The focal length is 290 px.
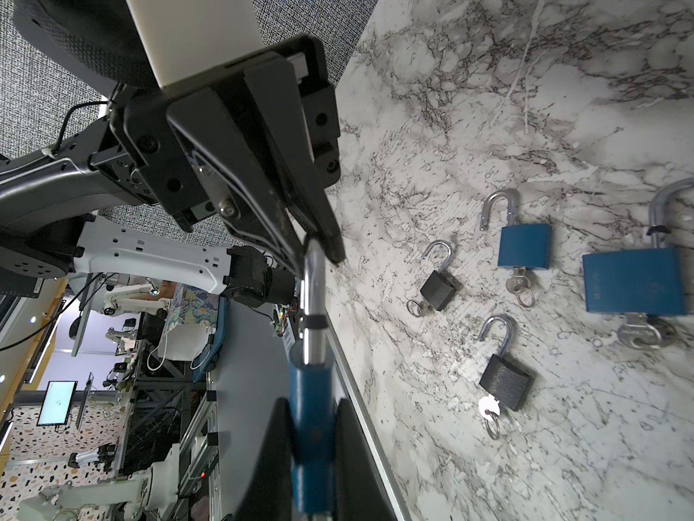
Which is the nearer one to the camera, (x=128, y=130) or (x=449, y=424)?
(x=128, y=130)

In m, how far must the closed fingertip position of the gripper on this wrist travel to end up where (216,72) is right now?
0.127

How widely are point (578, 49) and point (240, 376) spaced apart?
766mm

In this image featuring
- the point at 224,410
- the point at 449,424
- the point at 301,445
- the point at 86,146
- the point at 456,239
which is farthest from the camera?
the point at 224,410

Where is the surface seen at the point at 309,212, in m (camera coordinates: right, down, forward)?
(-0.013, -0.015, 0.093)

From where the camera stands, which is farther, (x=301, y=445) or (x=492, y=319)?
(x=492, y=319)

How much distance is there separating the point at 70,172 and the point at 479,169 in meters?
0.387

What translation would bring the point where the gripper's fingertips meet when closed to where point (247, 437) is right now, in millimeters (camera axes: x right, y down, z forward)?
(-202, 299, 507)

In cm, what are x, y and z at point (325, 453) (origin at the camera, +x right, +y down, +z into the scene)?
(-0.6, 4.7, 7.8)

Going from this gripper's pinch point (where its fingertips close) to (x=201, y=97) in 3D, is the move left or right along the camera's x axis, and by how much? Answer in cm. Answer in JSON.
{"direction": "left", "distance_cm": 4.5}

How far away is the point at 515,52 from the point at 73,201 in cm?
46.6

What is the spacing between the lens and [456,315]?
0.309 m

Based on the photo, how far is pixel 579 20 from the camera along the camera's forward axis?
0.276 meters

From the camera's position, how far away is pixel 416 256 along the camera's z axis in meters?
0.361

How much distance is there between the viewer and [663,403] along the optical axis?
0.651 feet

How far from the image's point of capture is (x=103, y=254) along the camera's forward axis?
348mm

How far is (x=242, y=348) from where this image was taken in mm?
726

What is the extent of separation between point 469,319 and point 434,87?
0.287 m

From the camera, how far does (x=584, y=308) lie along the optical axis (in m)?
0.235

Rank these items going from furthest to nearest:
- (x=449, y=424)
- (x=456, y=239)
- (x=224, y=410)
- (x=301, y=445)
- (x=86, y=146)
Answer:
(x=224, y=410)
(x=456, y=239)
(x=449, y=424)
(x=86, y=146)
(x=301, y=445)

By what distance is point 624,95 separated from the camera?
0.241 meters

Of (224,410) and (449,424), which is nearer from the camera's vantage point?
(449,424)

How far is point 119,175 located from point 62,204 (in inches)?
3.57

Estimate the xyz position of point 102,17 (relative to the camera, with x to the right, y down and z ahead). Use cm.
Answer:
(-12.2, -11.4, 13.0)

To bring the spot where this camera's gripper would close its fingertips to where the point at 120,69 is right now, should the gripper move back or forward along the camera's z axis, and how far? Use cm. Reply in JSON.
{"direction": "forward", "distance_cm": 5.2}

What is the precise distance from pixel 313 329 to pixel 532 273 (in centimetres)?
24.9

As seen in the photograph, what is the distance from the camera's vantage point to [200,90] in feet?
0.344
